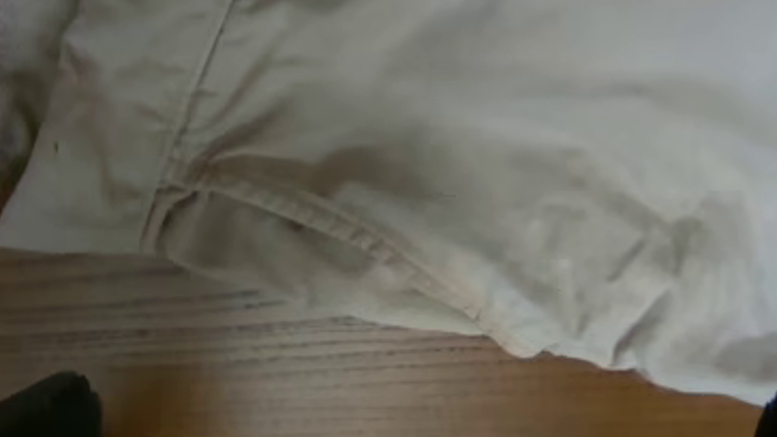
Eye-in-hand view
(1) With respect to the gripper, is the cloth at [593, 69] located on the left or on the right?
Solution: right
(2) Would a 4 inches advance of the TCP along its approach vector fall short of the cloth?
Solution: yep
